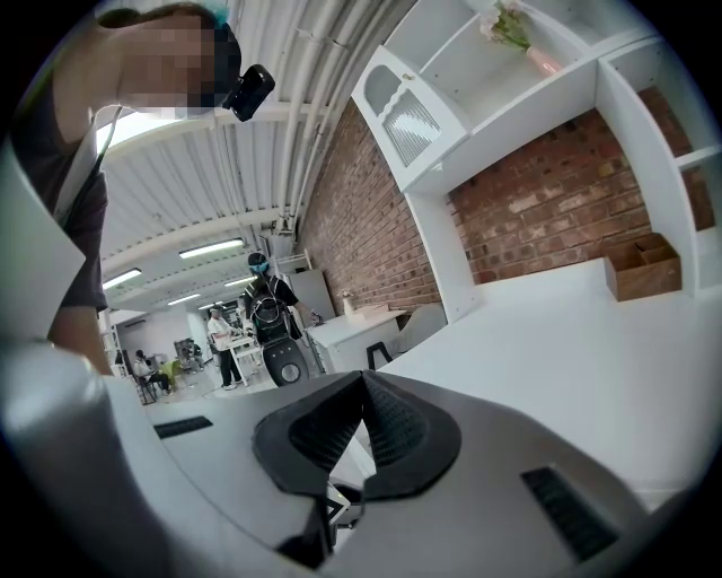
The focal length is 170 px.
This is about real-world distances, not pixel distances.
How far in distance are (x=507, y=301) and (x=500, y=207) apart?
379mm

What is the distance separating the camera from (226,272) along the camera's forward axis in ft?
12.362

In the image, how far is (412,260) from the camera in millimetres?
1053

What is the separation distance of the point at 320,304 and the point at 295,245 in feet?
6.676

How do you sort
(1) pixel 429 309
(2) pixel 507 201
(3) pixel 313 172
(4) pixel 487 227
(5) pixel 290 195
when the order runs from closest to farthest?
1. (2) pixel 507 201
2. (4) pixel 487 227
3. (1) pixel 429 309
4. (3) pixel 313 172
5. (5) pixel 290 195

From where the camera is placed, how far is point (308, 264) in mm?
3064

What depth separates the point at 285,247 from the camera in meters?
3.752

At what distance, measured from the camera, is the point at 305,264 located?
3061 mm

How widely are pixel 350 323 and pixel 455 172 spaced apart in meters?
1.187

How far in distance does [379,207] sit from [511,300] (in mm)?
1001

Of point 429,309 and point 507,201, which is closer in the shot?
point 507,201

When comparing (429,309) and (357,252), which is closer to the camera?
(429,309)

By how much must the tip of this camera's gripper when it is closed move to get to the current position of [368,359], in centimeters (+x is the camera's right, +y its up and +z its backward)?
(3.8, -39.0, -89.4)

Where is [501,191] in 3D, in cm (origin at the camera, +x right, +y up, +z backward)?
(55.0, 38.2, -51.6)

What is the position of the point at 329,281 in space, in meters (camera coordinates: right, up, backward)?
(-0.489, 0.084, -2.485)

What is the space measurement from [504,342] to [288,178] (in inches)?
96.70

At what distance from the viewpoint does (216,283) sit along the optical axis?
3676 mm

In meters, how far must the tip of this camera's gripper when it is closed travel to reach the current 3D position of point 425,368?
0.320

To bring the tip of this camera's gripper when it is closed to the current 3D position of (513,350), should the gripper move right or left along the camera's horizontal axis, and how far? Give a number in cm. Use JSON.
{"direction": "right", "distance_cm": 31.5}

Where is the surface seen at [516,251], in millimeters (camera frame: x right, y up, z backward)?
(610, 145, -541)

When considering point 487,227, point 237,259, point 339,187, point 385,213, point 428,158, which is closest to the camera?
point 428,158

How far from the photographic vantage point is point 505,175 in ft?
1.566

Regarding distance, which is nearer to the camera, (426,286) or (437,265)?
(437,265)

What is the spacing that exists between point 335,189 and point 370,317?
1339 mm

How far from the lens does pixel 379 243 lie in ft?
4.200

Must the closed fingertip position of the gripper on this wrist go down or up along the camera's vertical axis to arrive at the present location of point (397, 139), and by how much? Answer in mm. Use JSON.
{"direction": "up", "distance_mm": 595}

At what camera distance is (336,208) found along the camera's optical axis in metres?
1.705
